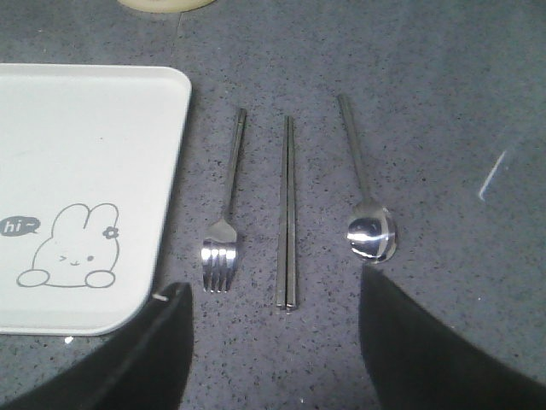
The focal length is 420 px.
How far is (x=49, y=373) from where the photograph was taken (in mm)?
262

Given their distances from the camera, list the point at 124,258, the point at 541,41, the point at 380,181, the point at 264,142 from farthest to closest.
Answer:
the point at 541,41
the point at 264,142
the point at 380,181
the point at 124,258

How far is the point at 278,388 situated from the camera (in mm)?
257

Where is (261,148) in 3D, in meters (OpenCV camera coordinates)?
(-0.008, -0.042, 0.372)

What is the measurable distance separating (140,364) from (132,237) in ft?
0.831

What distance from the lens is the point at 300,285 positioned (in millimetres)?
296

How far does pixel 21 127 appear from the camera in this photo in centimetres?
38.3

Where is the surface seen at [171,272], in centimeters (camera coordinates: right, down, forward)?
(-7.0, 5.6, 30.1)

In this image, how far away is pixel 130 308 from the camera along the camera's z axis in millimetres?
283

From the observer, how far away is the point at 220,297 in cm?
29.0

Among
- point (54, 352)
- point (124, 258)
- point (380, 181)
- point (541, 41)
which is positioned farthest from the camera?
point (541, 41)

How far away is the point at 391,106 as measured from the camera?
15.88 inches

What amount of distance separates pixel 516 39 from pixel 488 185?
0.727ft

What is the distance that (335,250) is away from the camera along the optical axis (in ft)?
1.021

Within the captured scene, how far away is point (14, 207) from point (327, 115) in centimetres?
27.5

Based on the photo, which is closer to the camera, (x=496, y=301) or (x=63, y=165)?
(x=496, y=301)

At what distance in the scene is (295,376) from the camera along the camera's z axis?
0.855ft

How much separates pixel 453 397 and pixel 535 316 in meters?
0.271

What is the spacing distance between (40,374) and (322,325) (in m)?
0.179

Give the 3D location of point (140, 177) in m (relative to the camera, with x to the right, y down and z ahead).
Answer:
(-0.108, -0.015, 0.350)

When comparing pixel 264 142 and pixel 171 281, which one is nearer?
pixel 171 281

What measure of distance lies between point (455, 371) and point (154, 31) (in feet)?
1.587
